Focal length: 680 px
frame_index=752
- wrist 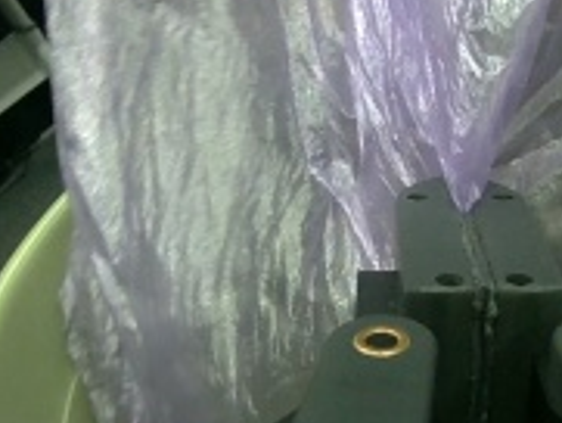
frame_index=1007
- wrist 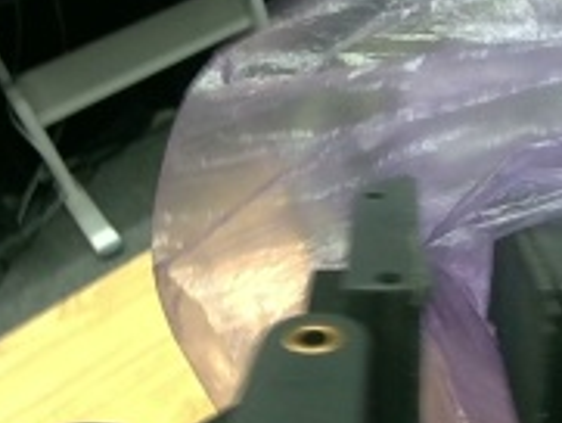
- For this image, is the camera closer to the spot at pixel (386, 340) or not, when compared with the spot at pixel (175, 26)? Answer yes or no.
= yes
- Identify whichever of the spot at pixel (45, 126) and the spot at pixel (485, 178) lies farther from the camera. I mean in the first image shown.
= spot at pixel (45, 126)
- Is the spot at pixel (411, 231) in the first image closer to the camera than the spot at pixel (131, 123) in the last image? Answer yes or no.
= yes
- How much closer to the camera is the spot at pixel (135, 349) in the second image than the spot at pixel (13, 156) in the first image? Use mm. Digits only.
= 1839
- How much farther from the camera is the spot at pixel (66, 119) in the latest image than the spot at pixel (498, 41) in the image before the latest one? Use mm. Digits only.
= 2038
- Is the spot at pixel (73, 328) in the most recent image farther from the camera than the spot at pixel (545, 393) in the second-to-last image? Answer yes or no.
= yes
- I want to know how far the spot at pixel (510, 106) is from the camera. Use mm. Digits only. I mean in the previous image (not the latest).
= 131
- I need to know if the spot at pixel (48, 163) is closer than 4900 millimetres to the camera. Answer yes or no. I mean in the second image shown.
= yes
